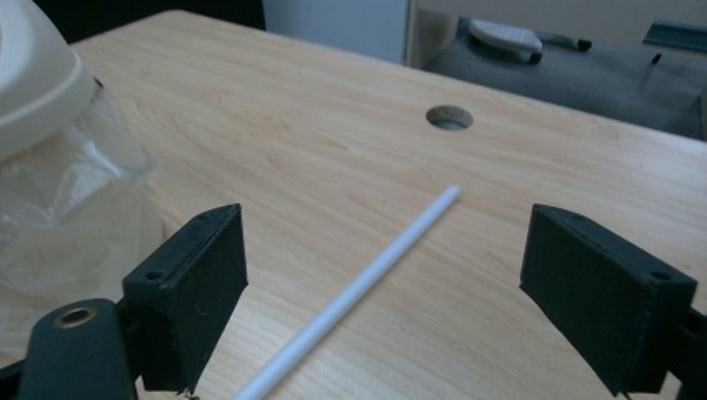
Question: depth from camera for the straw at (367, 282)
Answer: approximately 23.7 centimetres

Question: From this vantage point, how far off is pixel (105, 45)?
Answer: approximately 53.5 centimetres

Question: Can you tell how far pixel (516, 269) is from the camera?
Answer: approximately 24.7 centimetres

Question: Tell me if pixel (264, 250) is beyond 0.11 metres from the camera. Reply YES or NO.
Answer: YES

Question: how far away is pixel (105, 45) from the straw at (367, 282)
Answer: approximately 55.8 centimetres

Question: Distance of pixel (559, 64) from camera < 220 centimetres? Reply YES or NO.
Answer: YES

